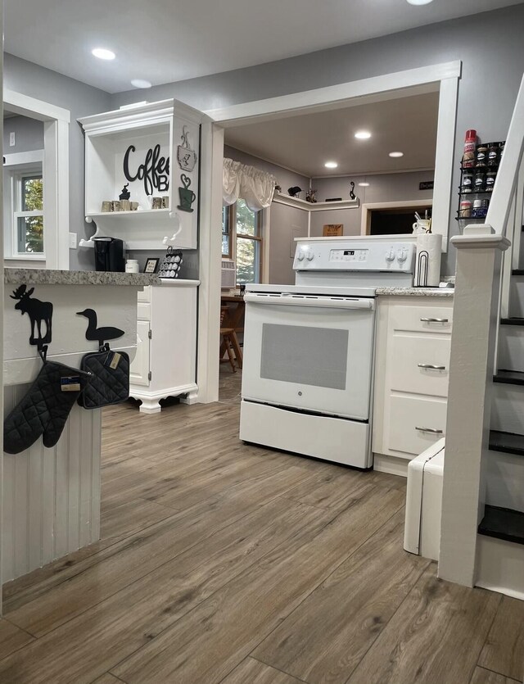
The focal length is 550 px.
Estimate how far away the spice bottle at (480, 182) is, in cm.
287.7
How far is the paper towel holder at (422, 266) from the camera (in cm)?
295.1
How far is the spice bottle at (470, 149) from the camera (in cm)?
288.7
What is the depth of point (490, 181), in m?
2.852
